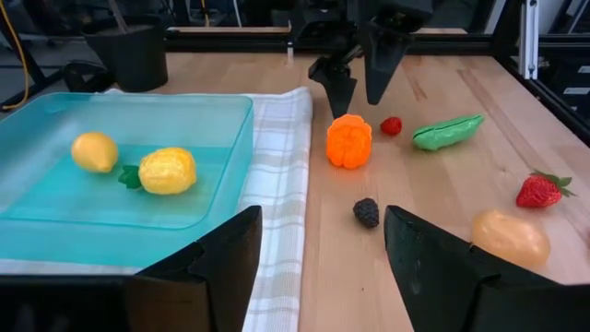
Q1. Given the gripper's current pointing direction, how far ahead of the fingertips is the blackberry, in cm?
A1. around 14.7 cm

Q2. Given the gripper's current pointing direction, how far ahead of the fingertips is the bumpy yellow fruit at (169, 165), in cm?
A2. around 16.9 cm

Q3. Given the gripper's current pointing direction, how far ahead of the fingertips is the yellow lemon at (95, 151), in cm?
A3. around 20.5 cm

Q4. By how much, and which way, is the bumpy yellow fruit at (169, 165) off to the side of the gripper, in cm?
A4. left by 13.3 cm

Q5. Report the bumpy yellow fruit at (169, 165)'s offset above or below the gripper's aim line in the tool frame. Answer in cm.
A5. down by 3.7 cm

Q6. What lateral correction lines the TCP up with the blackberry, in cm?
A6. right by 5.1 cm

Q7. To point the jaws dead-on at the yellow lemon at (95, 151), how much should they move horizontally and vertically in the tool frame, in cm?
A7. left by 22.6 cm / down by 3.4 cm

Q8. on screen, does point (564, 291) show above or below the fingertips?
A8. below

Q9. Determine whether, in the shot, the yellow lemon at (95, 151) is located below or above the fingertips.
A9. above

